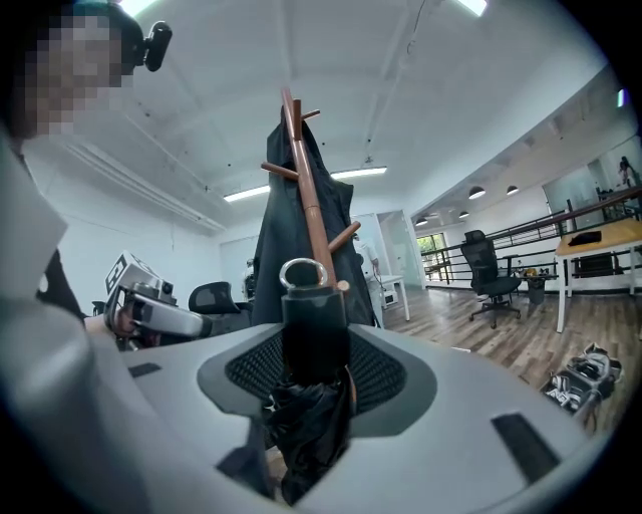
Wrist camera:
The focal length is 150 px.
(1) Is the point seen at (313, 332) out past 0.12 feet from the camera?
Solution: Yes
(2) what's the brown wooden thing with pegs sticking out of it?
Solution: a coat rack
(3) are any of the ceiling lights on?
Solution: yes, several are lit
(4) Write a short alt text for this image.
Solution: A fisheye view of a bright office with dark fabric hanging on a wooden rack in front of the gripper.
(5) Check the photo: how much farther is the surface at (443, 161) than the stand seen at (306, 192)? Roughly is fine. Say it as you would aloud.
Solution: Seven feet
